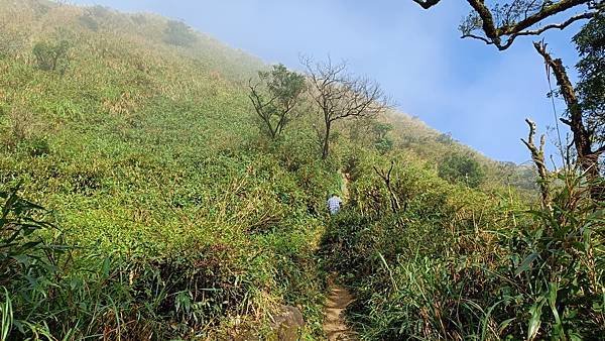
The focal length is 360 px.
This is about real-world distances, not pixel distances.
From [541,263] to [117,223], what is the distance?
5757 mm

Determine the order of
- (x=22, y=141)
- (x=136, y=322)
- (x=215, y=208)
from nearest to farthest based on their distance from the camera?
(x=136, y=322), (x=215, y=208), (x=22, y=141)

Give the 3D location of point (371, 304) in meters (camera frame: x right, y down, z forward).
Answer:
(1.03, 2.00, 5.41)

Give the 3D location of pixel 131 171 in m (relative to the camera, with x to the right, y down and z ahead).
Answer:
(-4.58, 0.01, 9.69)

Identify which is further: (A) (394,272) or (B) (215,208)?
(B) (215,208)

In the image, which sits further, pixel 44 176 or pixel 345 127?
pixel 345 127

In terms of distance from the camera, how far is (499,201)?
28.0ft

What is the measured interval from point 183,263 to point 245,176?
24.1ft

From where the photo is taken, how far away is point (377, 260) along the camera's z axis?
6816mm

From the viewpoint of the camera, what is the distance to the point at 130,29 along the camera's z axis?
35.8m

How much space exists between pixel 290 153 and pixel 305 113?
7691 mm

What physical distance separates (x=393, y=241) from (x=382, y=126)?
16.5 meters

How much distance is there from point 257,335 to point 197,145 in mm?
10491

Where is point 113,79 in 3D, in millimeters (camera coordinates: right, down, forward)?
(-9400, -4537, 17984)

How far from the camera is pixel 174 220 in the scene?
564 cm

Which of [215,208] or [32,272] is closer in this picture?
[32,272]

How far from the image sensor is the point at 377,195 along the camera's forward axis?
1044 centimetres

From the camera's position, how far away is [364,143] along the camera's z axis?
20.7m

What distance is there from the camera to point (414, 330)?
3.49m

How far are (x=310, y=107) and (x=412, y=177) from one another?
10.8m

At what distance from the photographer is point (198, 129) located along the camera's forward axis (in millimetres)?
15312

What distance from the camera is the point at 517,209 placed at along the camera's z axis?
2.89 m

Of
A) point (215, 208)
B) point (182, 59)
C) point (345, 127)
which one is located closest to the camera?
point (215, 208)
